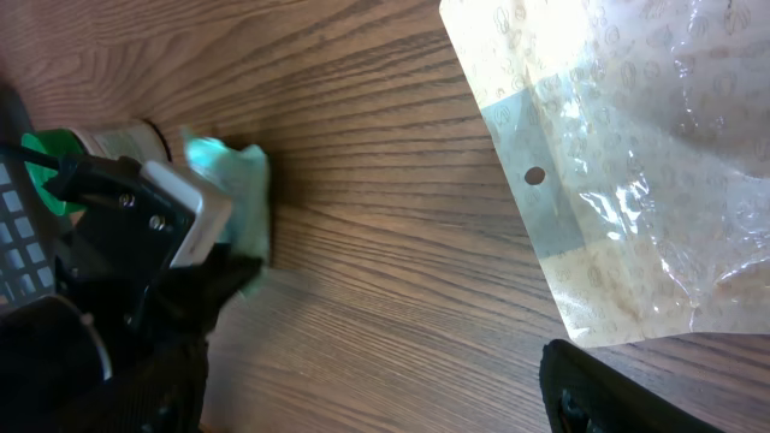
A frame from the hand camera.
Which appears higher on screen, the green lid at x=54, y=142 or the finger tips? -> the green lid at x=54, y=142
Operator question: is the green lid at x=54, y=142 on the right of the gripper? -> nope
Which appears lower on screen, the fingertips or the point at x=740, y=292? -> the fingertips
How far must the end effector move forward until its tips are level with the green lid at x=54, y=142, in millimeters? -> around 208mm
